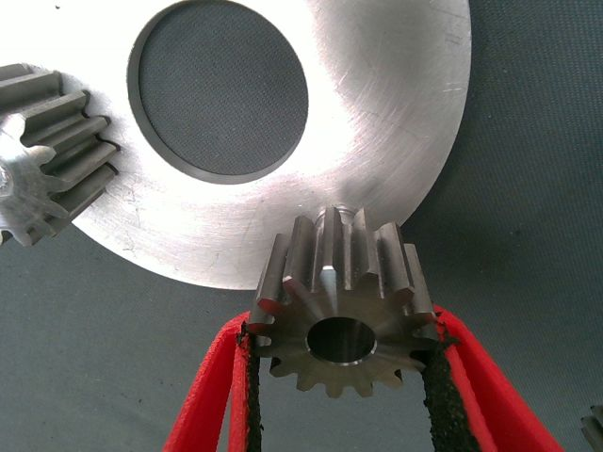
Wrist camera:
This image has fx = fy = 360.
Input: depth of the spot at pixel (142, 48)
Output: 0.096 metres.
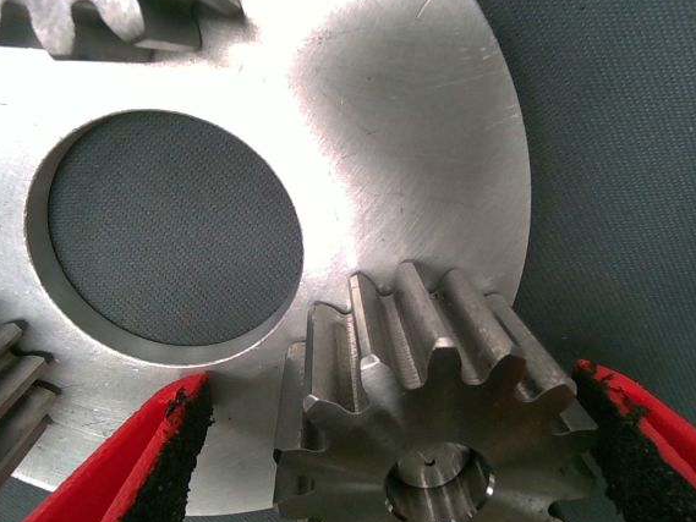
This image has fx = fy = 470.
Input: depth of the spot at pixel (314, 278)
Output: 0.092 metres.
